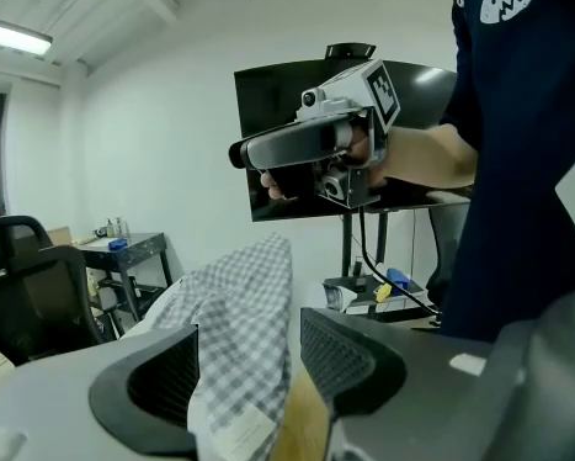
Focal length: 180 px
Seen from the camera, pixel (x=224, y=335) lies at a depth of twenty-six centimetres.
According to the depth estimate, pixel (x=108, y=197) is one hundred twenty-nine centimetres from the camera.
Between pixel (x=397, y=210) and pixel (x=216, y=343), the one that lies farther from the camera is pixel (x=397, y=210).
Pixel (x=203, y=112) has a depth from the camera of one hundred twelve centimetres.
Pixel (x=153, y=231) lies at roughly one hundred thirty-five centimetres from the camera.
